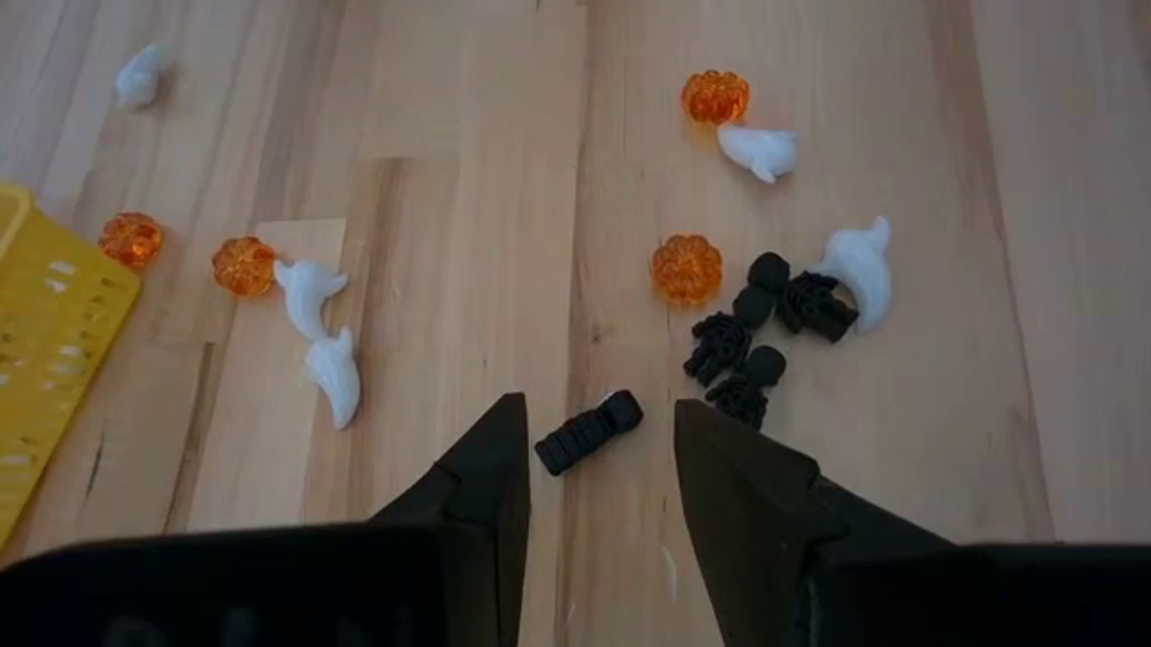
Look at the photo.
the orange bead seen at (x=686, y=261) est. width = 0.9 inches
